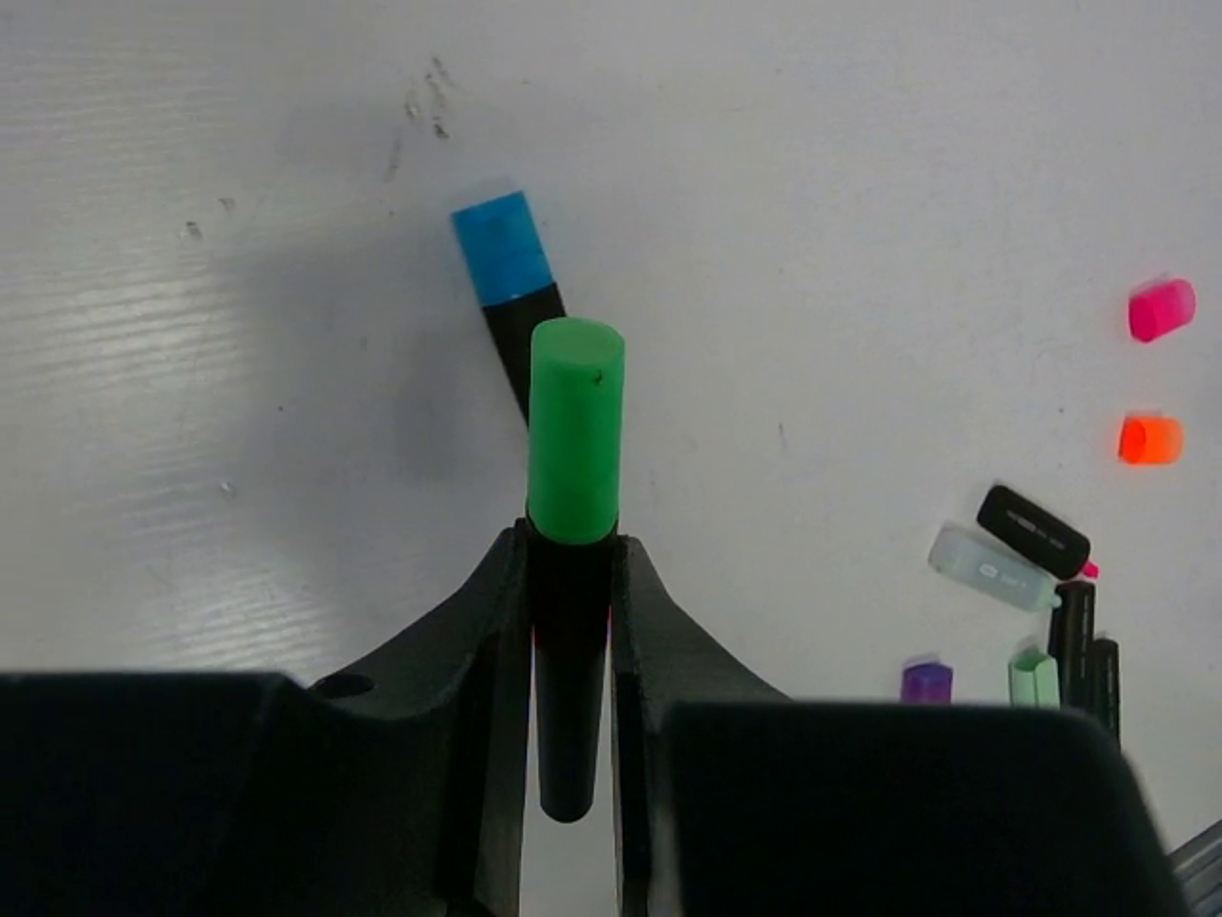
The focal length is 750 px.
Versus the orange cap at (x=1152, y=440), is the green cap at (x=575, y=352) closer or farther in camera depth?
closer
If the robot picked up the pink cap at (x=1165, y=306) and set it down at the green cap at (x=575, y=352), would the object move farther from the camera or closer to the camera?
closer
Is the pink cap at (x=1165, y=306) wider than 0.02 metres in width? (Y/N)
Y
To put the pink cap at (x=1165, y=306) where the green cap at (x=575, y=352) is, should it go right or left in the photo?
left
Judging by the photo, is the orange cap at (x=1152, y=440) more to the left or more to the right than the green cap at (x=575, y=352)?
right
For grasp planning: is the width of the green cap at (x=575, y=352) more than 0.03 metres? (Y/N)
N
